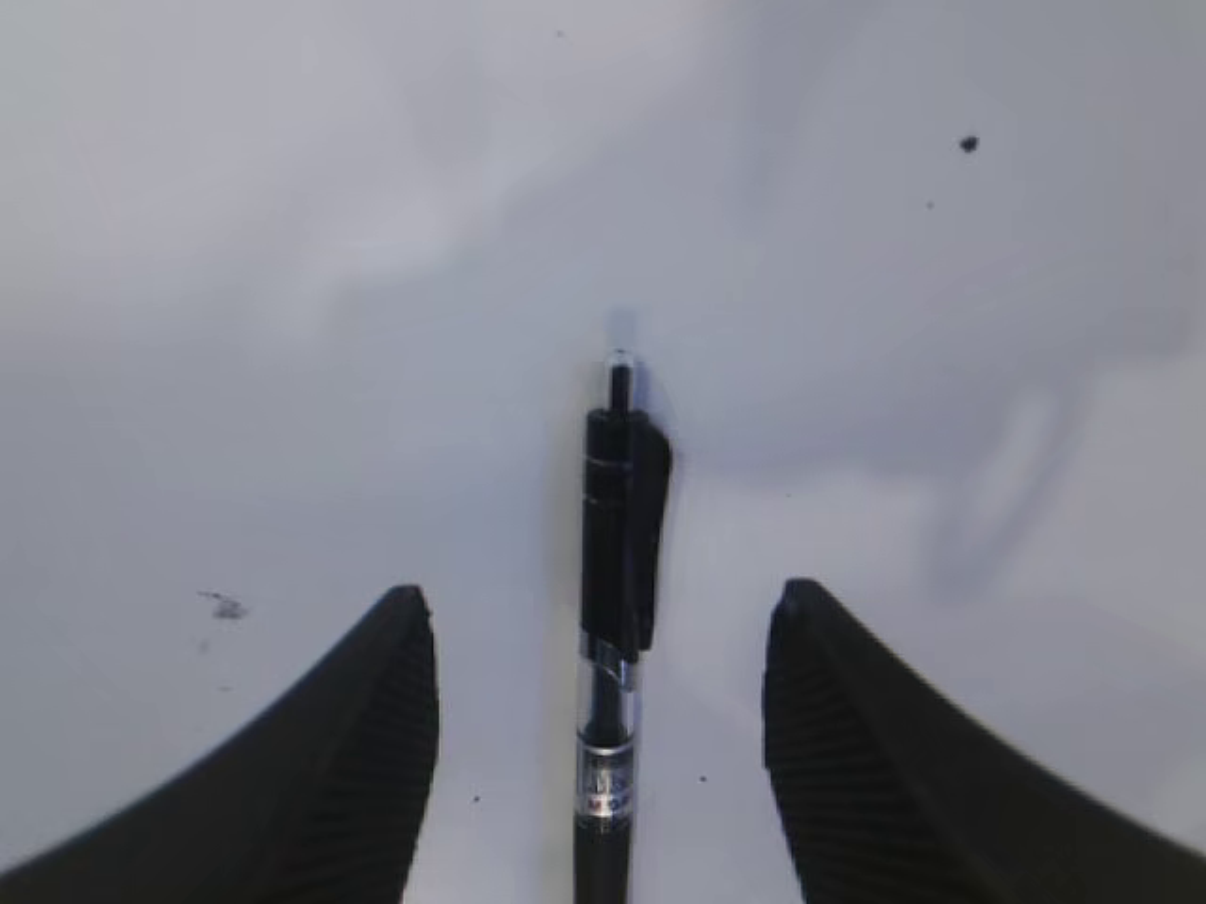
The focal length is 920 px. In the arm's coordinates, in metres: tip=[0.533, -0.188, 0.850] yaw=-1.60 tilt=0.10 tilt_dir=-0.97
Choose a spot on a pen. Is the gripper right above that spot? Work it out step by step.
Pen: at (619, 547)
Where the gripper would land: (568, 446)
Gap right in the image: about 0.008 m
Gap up in the image: about -0.016 m
Image right, in the arm's axes = (cos(yaw), sin(yaw)) = (cos(-1.60), sin(-1.60)) = (-0.029, -1.000)
Image up, in the arm's axes = (-sin(yaw), cos(yaw)) = (1.000, -0.029)
Move = gap right * image right + gap up * image up = 0.008 * (-0.029, -1.000) + (-0.016) * (1.000, -0.029) = (-0.016, -0.008) m
Goal = tip + move = (0.533, -0.188) + (-0.016, -0.008) = (0.517, -0.196) m
Distance to move = sqrt((-0.016)^2 + (-0.008)^2) = 0.018 m
Lined up (within 0.02 m)? 0.018 < 0.02, so yes
